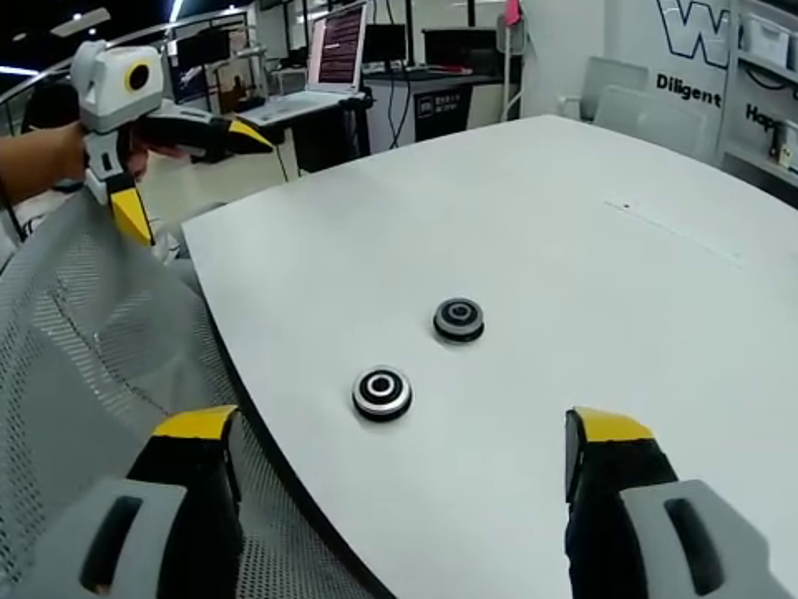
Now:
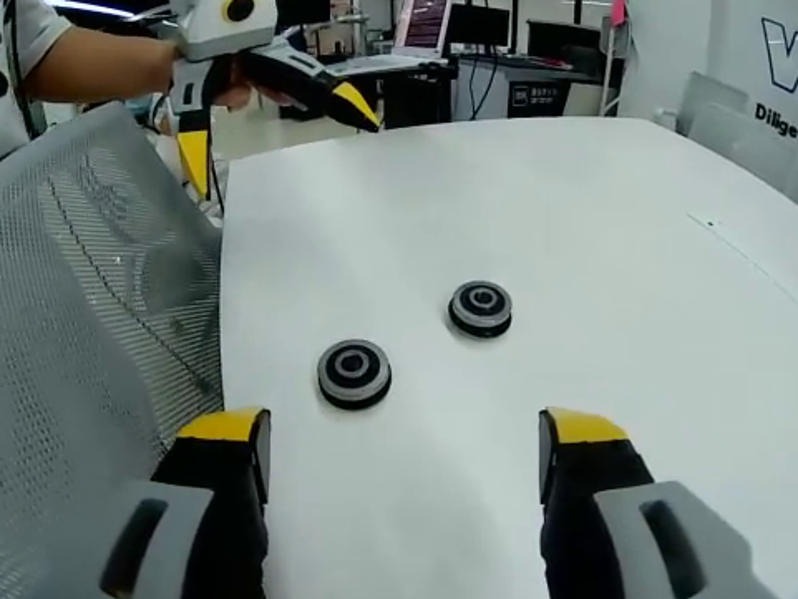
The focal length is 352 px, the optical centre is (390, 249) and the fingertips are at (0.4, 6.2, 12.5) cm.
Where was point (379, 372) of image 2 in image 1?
[402, 388]
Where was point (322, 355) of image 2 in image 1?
[354, 381]
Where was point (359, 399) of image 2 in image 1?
[390, 412]
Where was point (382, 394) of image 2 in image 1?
[407, 406]
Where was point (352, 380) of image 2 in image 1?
[383, 398]
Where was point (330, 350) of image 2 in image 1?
[360, 377]
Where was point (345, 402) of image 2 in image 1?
[379, 416]
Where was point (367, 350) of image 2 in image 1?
[389, 373]
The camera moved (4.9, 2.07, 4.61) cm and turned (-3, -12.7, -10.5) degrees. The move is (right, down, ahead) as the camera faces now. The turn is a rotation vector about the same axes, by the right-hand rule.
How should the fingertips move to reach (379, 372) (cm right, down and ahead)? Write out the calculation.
In image 1: (402, 388)
Lens distortion: small
With the camera's turn undone = (402, 388) rotated by (3, 12.7, 10.5) degrees = (456, 377)
Shift in x = 456 - 379 = 77 px
Pixels from centre = 456 - 390 = 66 px
Depth = (focal length · move right - pixels from centre · move ahead) / shift = (352 · 4.9 - 66 · 4.61) / 77 = (1724.8 - 304.26) / 77 = 1420.54 / 77 = 18.4 cm
Right of the camera ≈ -0.6 cm
Down from the camera ≈ 6.7 cm
Offset = (right, down, depth) - fingertips = (-0.6, 6.7, 18.4) - (0.4, 6.2, 12.5) = (-1.0, 0.5, 5.9) cm
Between the fingers? no
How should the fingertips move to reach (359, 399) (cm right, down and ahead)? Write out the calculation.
In image 1: (390, 412)
Lens distortion: small
With the camera's turn undone = (390, 412) rotated by (3, 12.7, 10.5) degrees = (440, 397)
Shift in x = 440 - 359 = 81 px
Pixels from centre = 440 - 390 = 50 px
Depth = (focal length · move right - pixels from centre · move ahead) / shift = (352 · 4.9 - 50 · 4.61) / 81 = (1724.8 - 230.5) / 81 = 1494.3 / 81 = 18.4 cm
Right of the camera ≈ -1.7 cm
Down from the camera ≈ 8.4 cm
Offset = (right, down, depth) - fingertips = (-1.7, 8.4, 18.4) - (0.4, 6.2, 12.5) = (-2.1, 2.2, 5.9) cm
Between the fingers? no
